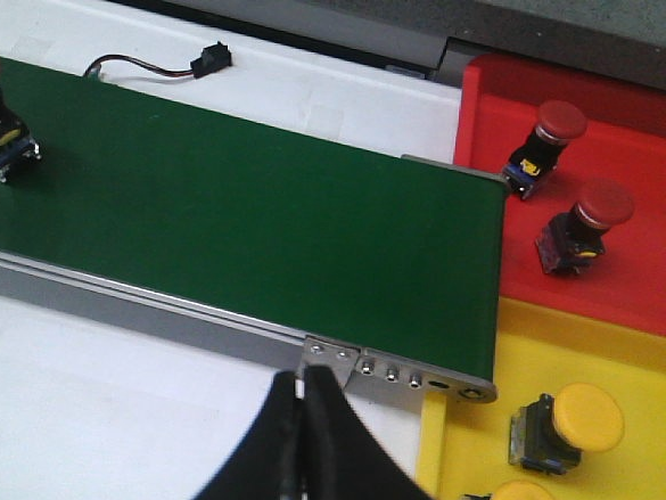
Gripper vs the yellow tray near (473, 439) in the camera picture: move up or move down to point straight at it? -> down
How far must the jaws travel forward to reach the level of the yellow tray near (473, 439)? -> 20.7 centimetres
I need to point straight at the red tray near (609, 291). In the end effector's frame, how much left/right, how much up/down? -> 23.3 centimetres to the right; 10.3 centimetres down
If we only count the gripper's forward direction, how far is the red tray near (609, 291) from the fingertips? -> 30.1 centimetres
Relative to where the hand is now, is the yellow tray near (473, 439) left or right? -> right
